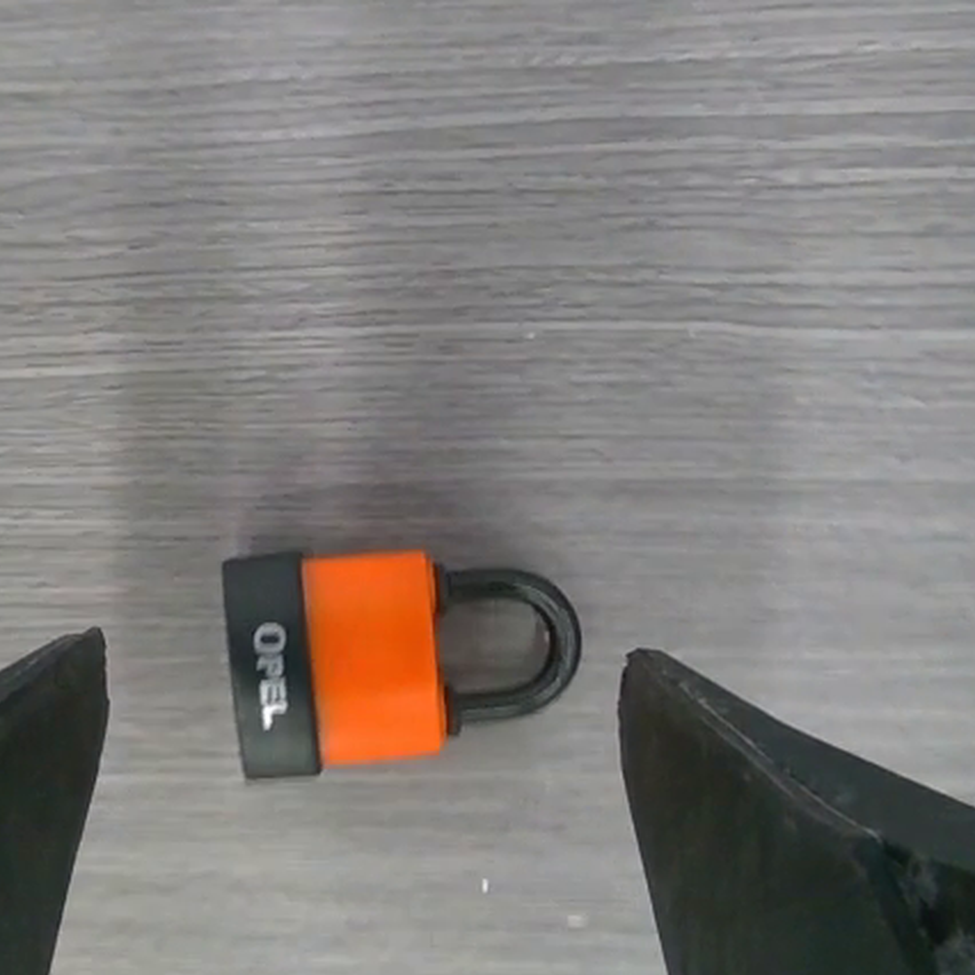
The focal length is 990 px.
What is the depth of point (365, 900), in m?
0.223
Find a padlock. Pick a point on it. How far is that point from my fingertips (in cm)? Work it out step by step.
Where the fingertips would meet: pixel (351, 664), depth ≈ 14.9 cm
Padlock: pixel (342, 696), depth ≈ 19.7 cm
Forward = object depth - fingertip depth = 19.7 - 14.9 = 4.8 cm
Right of the fingertips ≈ -0.3 cm
Down from the fingertips ≈ 1.2 cm
Straight-line distance = sqrt(forward^2 + right^2 + down^2) = sqrt(4.8^2 + (-0.3)^2 + 1.2^2) = 5.0 cm
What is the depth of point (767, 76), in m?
0.206
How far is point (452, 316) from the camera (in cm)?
21.3
